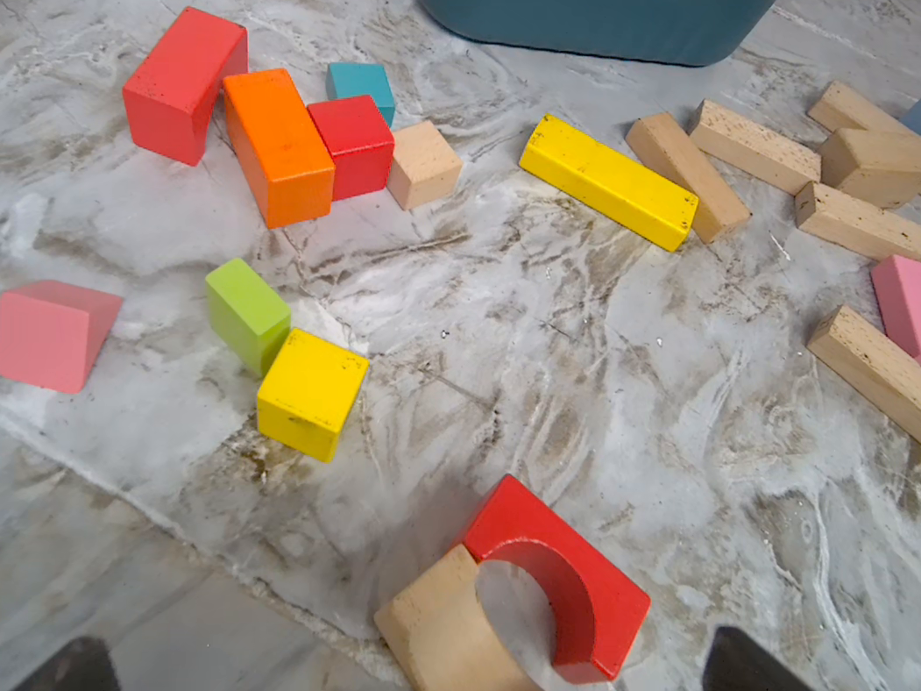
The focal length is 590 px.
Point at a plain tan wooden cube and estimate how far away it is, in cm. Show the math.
Location: (423, 178)
Edges: (389, 176), (452, 151)
Apparent size = sqrt((452 - 389)**2 + (176 - 151)**2) = 68 px
Physical size ~ 3.2 cm
Distance from the camera = focal length * physical size / apparent size = 590 * 3.2 / 68 = 27.8 cm
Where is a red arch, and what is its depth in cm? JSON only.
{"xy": [517, 532], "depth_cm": 18.5}
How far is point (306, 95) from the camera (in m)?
0.299
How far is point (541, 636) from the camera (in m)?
0.200
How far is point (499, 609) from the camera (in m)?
0.201
